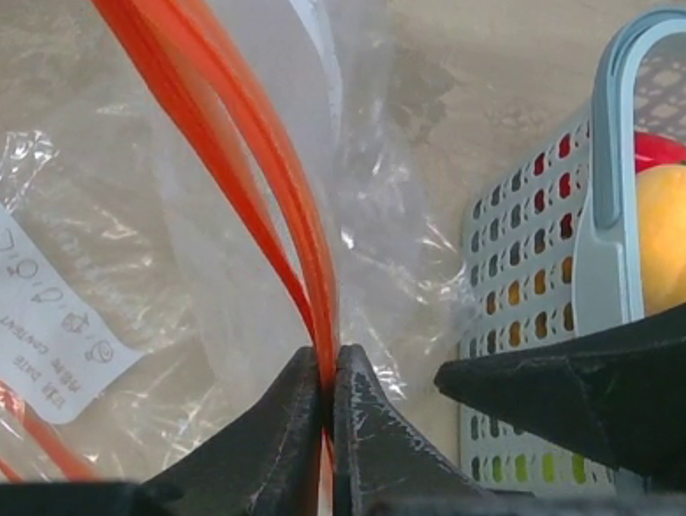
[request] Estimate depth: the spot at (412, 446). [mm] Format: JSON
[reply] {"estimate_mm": 89}
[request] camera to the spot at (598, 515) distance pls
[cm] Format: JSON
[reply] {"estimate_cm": 3.2}
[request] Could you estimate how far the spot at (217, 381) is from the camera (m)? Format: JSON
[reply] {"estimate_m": 0.356}
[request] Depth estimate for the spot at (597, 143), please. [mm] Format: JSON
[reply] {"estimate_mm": 293}
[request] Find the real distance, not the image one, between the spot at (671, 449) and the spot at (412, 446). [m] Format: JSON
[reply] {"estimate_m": 0.155}
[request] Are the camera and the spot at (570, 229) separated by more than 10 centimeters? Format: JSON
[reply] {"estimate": true}
